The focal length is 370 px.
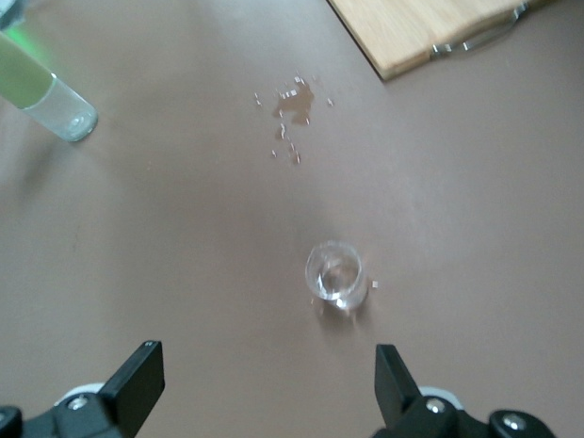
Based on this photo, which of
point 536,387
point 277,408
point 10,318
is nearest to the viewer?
point 536,387

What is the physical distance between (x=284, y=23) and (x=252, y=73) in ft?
0.324

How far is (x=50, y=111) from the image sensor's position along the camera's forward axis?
533 mm

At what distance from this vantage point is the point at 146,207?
48.2cm

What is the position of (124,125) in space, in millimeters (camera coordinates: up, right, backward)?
(145, -260, -567)

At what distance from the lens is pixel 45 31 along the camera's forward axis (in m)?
0.782

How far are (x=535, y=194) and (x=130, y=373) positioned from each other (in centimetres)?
35.9

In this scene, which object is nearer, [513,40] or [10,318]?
[513,40]

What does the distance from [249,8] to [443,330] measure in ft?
1.821

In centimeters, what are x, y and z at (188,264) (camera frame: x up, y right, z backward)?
(-5.3, -12.0, -42.5)

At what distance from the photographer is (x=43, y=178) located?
0.578 metres

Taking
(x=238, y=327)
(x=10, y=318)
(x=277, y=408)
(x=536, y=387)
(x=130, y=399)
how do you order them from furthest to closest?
1. (x=10, y=318)
2. (x=238, y=327)
3. (x=277, y=408)
4. (x=536, y=387)
5. (x=130, y=399)

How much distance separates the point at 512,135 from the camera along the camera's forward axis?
1.190ft

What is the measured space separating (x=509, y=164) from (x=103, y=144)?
55.1 cm

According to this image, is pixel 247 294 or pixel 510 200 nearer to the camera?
pixel 510 200

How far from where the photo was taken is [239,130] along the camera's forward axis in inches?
19.09

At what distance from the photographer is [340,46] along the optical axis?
0.488 metres

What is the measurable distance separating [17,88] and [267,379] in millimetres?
500

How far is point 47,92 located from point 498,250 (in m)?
0.607

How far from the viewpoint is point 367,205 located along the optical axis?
382 millimetres

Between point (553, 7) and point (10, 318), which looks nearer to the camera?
point (553, 7)

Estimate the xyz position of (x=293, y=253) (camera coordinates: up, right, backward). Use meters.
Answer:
(-0.037, 0.002, -0.388)

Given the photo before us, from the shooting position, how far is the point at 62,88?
1.784ft
